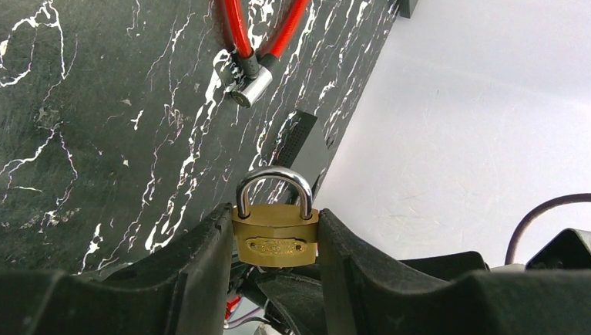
- which of point (9,38) and point (561,184) does the camera see from farther away
Tell me briefly.
- Point (561,184) is further away.
- Can you tell if point (213,73) is closer to the camera than point (235,223)? True or false?
- false
- which one is more distant point (337,77) or the small brass padlock at pixel (276,245)
Tell me briefly.
- Point (337,77) lies farther out.
